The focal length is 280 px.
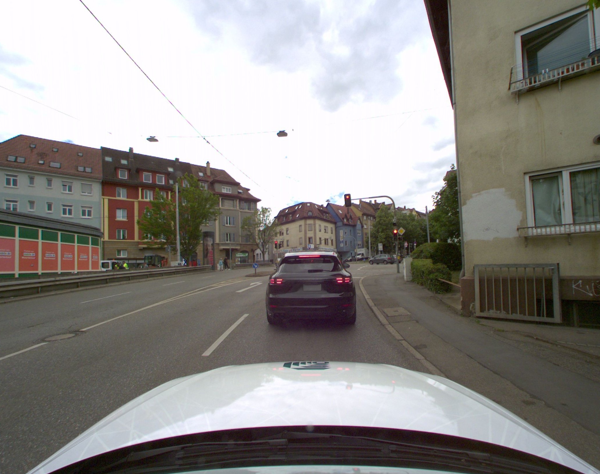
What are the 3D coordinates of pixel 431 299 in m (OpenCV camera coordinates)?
(3.78, 1.78, 7.93)

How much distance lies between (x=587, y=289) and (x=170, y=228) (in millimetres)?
30724

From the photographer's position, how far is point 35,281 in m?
12.0

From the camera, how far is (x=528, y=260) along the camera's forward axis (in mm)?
5647

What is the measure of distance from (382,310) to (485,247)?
273 centimetres

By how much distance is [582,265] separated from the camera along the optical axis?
5.19 m

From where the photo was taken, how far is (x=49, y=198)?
39971 mm

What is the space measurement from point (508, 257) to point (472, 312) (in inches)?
53.6

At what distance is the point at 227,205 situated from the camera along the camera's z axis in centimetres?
5537

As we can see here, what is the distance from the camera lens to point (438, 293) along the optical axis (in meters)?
8.29

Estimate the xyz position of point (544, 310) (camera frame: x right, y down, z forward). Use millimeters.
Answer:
(4978, 1496, 5588)

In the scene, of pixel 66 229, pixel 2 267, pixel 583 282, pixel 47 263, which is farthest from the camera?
pixel 66 229

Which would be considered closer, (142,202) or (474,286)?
(474,286)

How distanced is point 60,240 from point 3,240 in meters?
3.19

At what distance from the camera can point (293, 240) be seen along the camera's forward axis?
7330 centimetres

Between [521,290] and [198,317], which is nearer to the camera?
[521,290]

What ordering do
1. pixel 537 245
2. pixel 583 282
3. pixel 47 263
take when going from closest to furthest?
pixel 583 282, pixel 537 245, pixel 47 263

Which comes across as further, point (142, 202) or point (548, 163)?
point (142, 202)

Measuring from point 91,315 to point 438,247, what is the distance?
51.9ft

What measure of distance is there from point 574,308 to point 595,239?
1320 millimetres

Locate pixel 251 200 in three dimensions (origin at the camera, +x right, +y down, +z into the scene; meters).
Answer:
(-10.01, -7.29, 58.90)

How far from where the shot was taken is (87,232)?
58.2 feet

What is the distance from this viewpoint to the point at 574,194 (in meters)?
5.46
